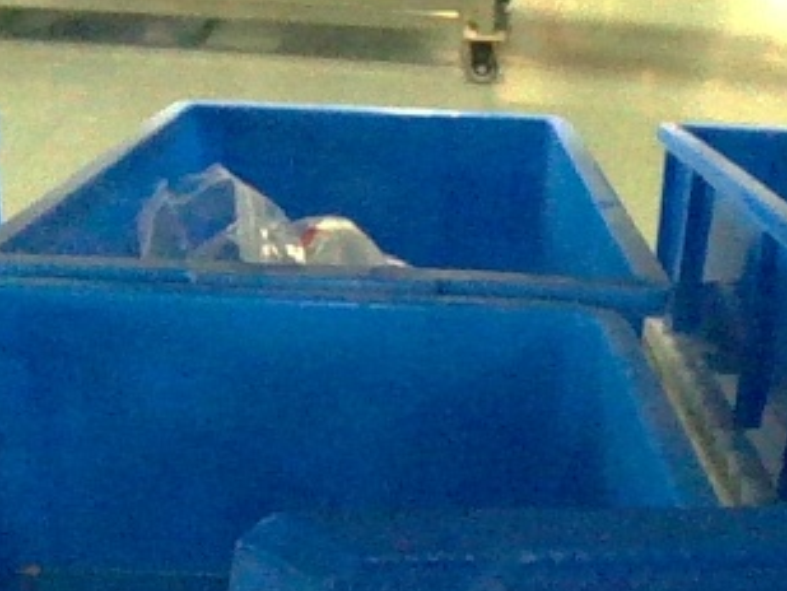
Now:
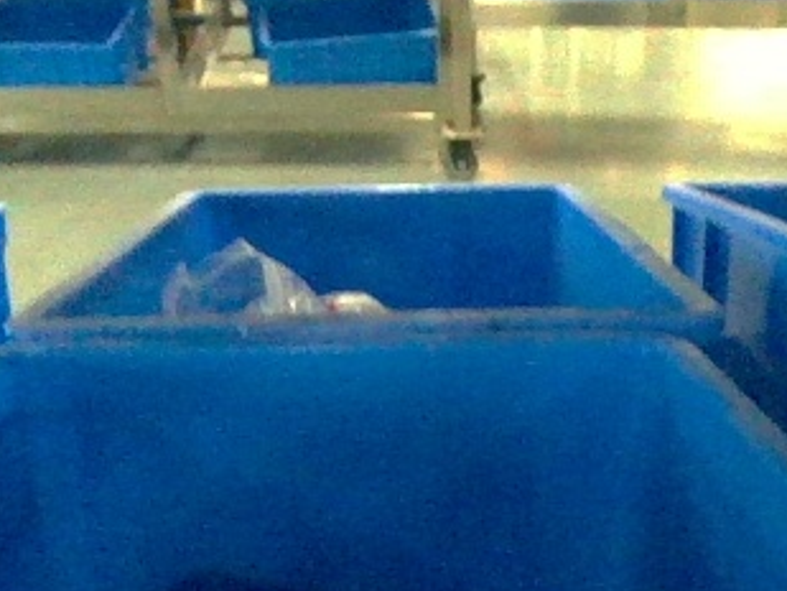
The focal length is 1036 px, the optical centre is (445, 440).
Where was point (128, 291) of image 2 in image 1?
[104, 209]
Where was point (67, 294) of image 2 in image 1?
[35, 217]
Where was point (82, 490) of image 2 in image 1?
[32, 421]
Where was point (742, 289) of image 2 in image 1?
[723, 243]
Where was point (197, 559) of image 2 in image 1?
[142, 493]
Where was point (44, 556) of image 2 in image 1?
out of view
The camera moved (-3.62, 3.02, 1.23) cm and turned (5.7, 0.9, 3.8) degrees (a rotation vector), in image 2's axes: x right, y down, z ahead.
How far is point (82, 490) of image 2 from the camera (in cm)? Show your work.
In image 1: (32, 421)
Lens distortion: small
Corrected for the turn = (32, 421) rotated by (-5.7, -0.9, -3.8) degrees = (14, 553)
Parallax in x = 14 − 82 = -68 px
Pixels from centre = 14 − 445 = -431 px
Depth = (focal length × move right − pixels from centre × move ahead) / parallax = (1036 × (-3.62) − (-431) × 1.23) / (-68) = (-3750.32 − (-530.13)) / (-68) = -3220.19 / (-68) = 47.4 cm
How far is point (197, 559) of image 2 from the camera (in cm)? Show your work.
In image 1: (142, 493)
Lens distortion: small
Corrected for the turn = (142, 493) rotated by (-5.7, -0.9, -3.8) degrees = (128, 619)
Parallax in x = 128 − 197 = -69 px
Pixels from centre = 128 − 445 = -317 px
Depth = (focal length × move right − pixels from centre × move ahead) / parallax = (1036 × (-3.62) − (-317) × 1.23) / (-69) = (-3750.32 − (-389.91)) / (-69) = -3360.41 / (-69) = 48.7 cm
